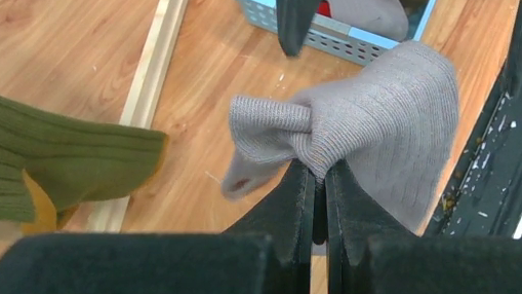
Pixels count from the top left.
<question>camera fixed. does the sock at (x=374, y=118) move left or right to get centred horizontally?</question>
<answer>Left</answer>
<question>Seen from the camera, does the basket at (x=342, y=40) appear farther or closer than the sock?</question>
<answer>Farther</answer>
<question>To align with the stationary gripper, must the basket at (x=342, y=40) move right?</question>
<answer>No</answer>
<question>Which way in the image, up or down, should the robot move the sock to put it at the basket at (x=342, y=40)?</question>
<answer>Up</answer>
